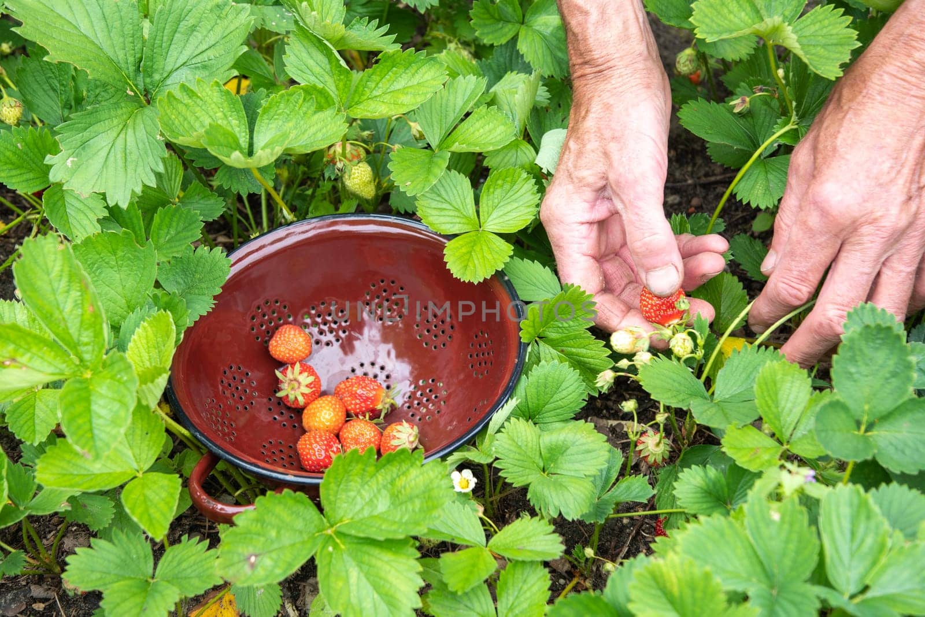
Ranking the red enamel colander and the spot at x=867, y=129 by depth, the farther comes out as the red enamel colander.
The estimated depth of the green strawberry leaf near x=62, y=298 from the camera is 484 mm.
The ripe red strawberry near x=365, y=396 is at a depth of 646 mm.
